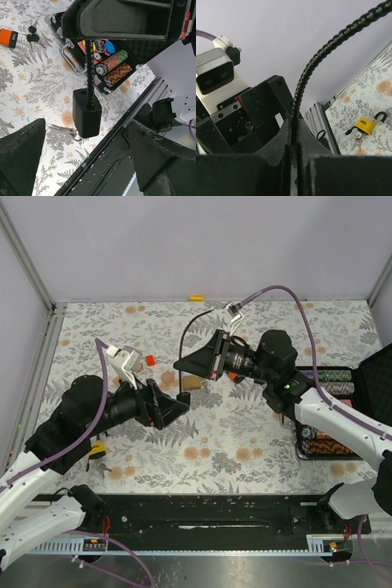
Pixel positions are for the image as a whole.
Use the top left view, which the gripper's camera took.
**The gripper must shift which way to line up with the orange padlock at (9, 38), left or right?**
Confirmed: left.

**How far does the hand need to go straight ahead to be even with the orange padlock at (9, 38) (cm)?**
32.0 centimeters.

